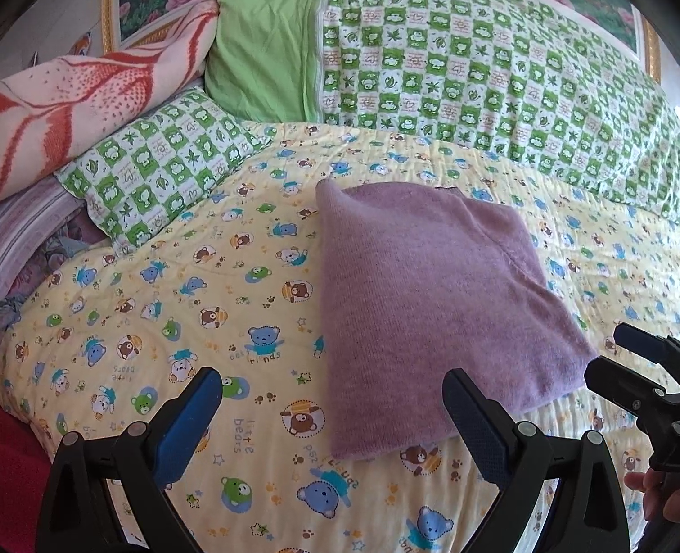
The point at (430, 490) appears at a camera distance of 14.4 cm.
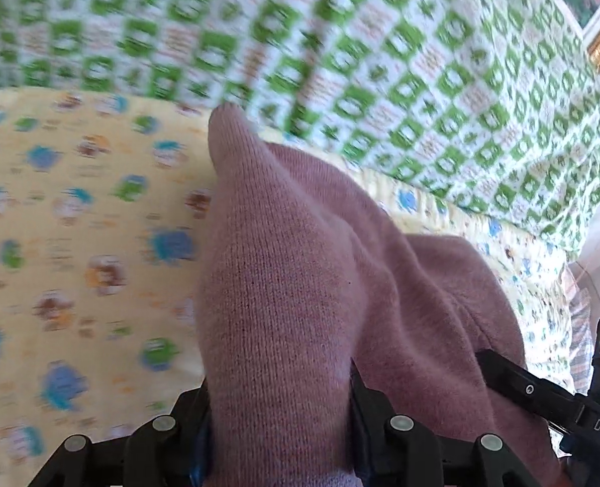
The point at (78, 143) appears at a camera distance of 22.0 cm.
